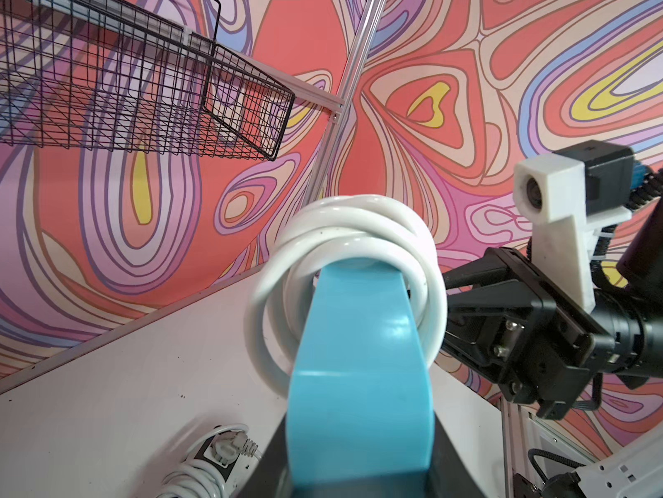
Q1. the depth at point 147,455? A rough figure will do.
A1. Somewhere near 15 inches.

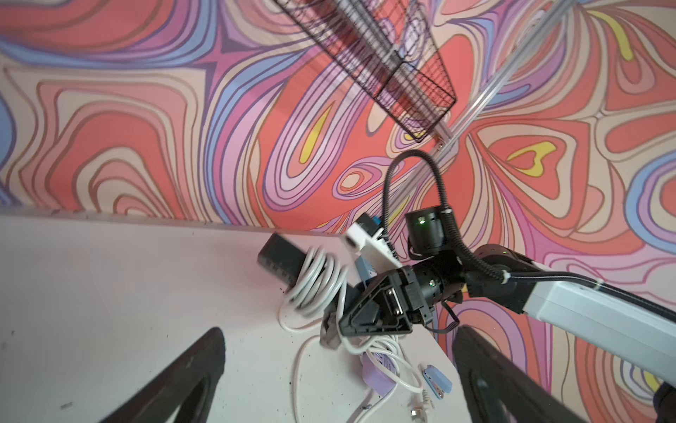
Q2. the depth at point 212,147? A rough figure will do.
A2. Somewhere near 17 inches.

